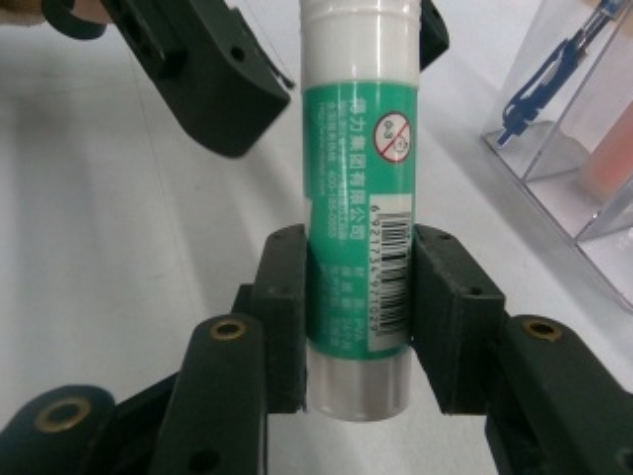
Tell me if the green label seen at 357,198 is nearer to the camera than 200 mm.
yep
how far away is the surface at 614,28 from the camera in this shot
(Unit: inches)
It's 6.4 in away.
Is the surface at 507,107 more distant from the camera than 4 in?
yep
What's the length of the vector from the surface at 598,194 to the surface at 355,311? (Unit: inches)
It comes to 6.1 in.
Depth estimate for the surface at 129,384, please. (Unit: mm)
Around 152 mm.
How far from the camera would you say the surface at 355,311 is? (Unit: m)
The depth is 0.088 m.
